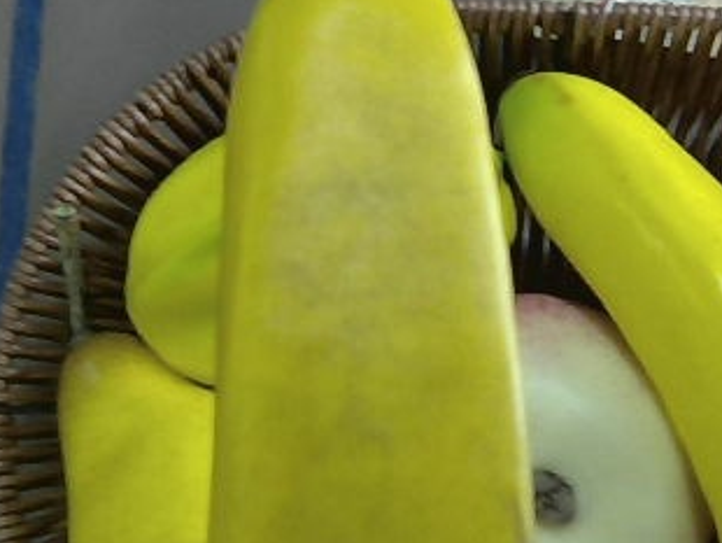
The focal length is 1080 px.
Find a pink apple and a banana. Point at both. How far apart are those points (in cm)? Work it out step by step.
Pink apple: at (620, 506), depth ≈ 23.1 cm
Banana: at (371, 523), depth ≈ 10.4 cm
Difference in the image plane ≈ 7.9 cm
Depth difference = 23.1 - 10.4 = 12.7 cm
Straight-line distance = sqrt(difference in the image plane^2 + depth difference^2) = sqrt(7.9^2 + 12.7^2) = 15.0 cm
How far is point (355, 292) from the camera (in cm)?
11.0
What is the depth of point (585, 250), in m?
0.252
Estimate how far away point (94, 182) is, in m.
0.299
